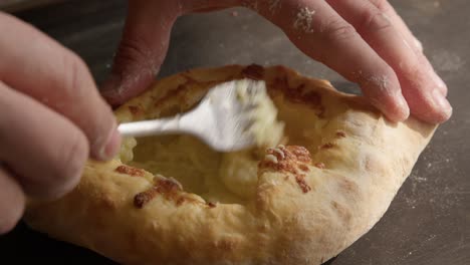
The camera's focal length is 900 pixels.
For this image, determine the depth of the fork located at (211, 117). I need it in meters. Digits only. 0.452
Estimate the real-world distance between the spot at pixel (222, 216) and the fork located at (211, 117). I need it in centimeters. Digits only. 5.9
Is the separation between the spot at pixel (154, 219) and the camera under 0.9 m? yes
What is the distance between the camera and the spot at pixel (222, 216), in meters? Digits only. 0.415
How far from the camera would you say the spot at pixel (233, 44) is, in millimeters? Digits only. 608
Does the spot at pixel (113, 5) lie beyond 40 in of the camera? no
